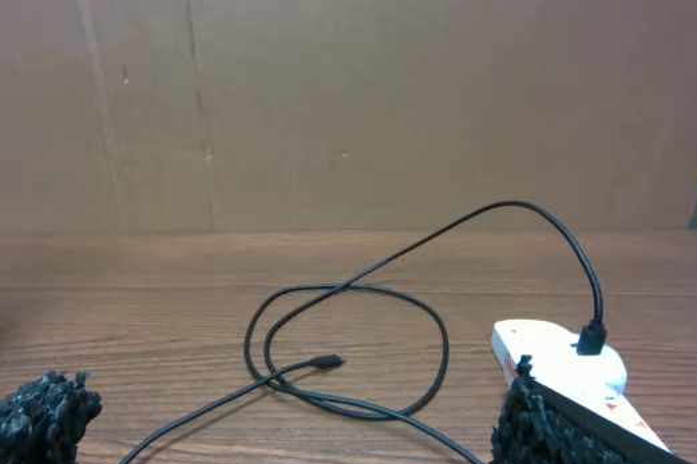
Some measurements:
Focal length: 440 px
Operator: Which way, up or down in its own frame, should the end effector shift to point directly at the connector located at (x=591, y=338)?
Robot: down
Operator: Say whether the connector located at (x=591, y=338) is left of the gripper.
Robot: no
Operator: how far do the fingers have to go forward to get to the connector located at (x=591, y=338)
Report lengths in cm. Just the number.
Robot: 15.9
